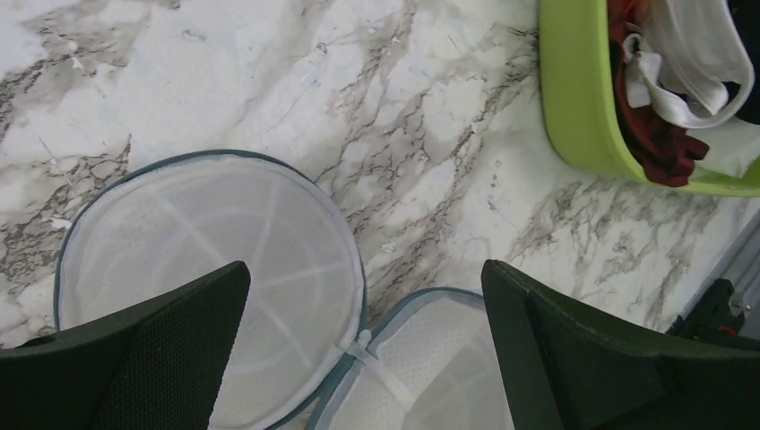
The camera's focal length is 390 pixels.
### If the jaws kept going straight ahead, would they pass within 5 centimeters of the laundry bag at 214,208? (yes/no)
no

### Camera view: the lime-green tray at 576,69 left or right of the gripper?
right

### Along the approach direction, how far must the gripper still advance to reach the lime-green tray?
18.6 centimeters

### How far must the jaws travel forward to reach the level of the laundry bag at 214,208?
7.3 centimeters

